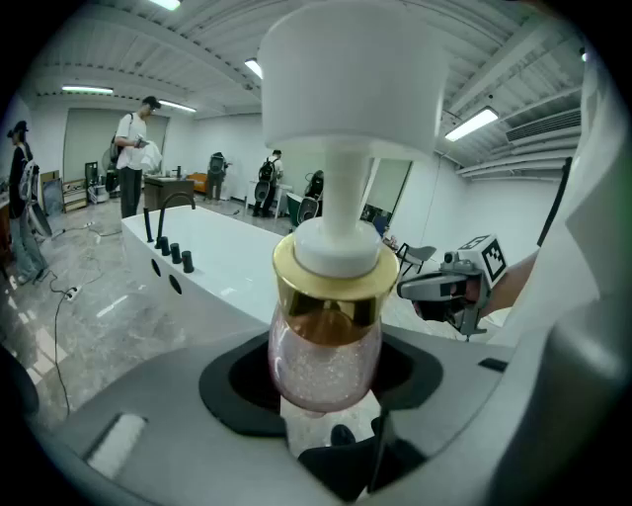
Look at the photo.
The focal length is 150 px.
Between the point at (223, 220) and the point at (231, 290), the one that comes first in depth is the point at (231, 290).
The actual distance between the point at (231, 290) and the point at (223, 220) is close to 0.87 m.
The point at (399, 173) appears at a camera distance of 3.12 m.
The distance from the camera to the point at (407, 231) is 3.34 m.
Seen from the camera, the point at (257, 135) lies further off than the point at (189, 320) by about 2.73 m.
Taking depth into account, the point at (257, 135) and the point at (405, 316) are 5.24 m apart.
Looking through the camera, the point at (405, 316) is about 1.60 m away.
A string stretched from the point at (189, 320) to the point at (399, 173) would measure 4.34 m.
